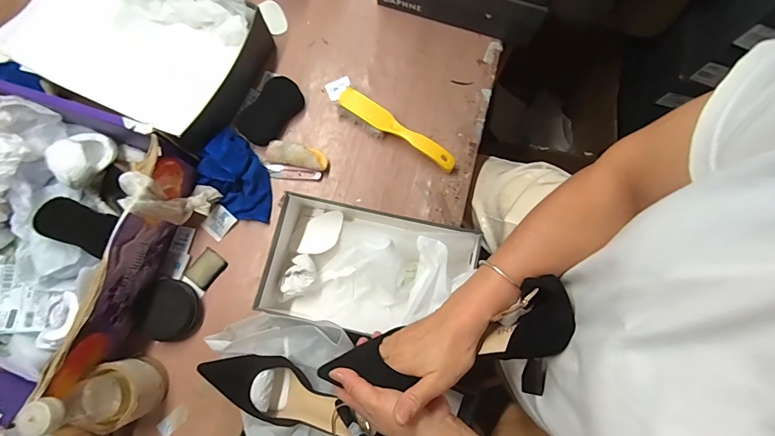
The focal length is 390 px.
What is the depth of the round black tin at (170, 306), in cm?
60.5
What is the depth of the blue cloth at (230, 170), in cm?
64.0
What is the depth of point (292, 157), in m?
0.649
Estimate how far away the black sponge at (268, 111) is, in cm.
68.1
